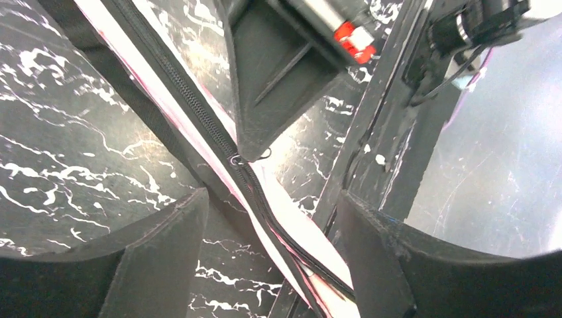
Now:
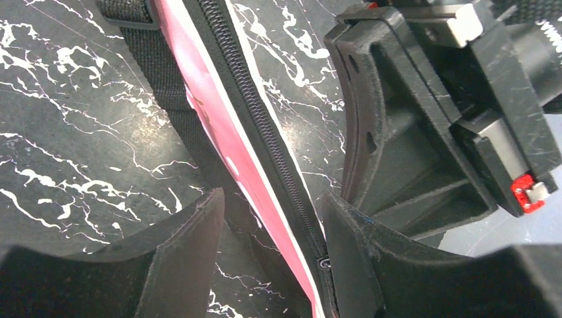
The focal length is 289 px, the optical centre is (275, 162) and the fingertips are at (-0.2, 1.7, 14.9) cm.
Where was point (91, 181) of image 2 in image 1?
[69, 167]
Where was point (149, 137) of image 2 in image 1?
[115, 122]
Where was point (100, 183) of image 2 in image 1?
[77, 169]
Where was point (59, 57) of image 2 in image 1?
[22, 60]
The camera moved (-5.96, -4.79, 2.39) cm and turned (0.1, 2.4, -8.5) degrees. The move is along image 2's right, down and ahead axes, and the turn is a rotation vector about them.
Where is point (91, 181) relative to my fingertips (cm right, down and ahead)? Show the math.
In image 1: (69, 167)
Lens distortion: small
Without the rotation = (69, 167) rotated by (-0.1, -2.4, 8.5) degrees = (52, 135)
Disparity in y = 135 - 181 = -46 px
Pixels from centre = 135 - 162 = -27 px
Depth = (focal length · move down - pixels from centre · move ahead) / disparity = (289 · (-4.79) - (-27) · 2.39) / (-46) = (-1384.31 - (-64.53)) / (-46) = -1319.78 / (-46) = 28.7 cm
Right of the camera ≈ -18.5 cm
Down from the camera ≈ 1.9 cm
Offset = (right, down, depth) - fingertips = (-18.5, 1.9, 28.7) - (-0.2, 1.7, 14.9) = (-18.3, 0.2, 13.8) cm
Between the fingers? no
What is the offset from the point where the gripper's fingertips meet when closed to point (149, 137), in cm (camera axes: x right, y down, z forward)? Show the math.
In image 1: (115, 122)
Lens distortion: small
Without the rotation = (115, 122) rotated by (-0.1, -2.4, 8.5) degrees = (107, 97)
Disparity in x = 107 - 149 = -42 px
Pixels from centre = 107 - 275 = -168 px
Depth = (focal length · move right - pixels from centre · move ahead) / disparity = (289 · (-5.96) - (-168) · 2.39) / (-42) = (-1722.44 - (-401.52)) / (-42) = -1320.92 / (-42) = 31.5 cm
Right of the camera = (x - centre x) · depth / focal length = (149 - 275) · 31.5 / 289 = -13.7 cm
Down from the camera = (y - centre y) · depth / focal length = (137 - 162) · 31.5 / 289 = -2.7 cm
Offset = (right, down, depth) - fingertips = (-13.7, -2.7, 31.5) - (-0.2, 1.7, 14.9) = (-13.5, -4.4, 16.6) cm
Between the fingers? no
